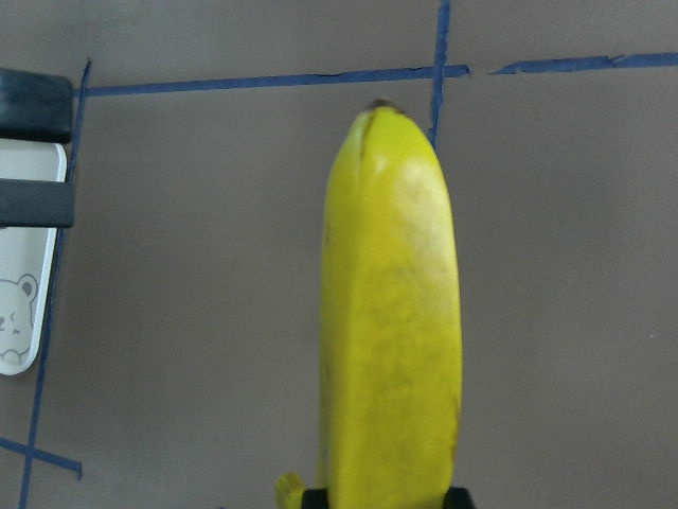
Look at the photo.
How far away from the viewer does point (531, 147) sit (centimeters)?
37.4 cm.
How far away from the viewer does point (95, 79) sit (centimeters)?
54.5 cm.
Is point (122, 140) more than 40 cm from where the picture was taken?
Yep.
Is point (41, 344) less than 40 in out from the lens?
Yep.
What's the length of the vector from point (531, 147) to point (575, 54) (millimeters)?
77 mm.
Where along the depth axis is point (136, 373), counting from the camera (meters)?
0.484 m.
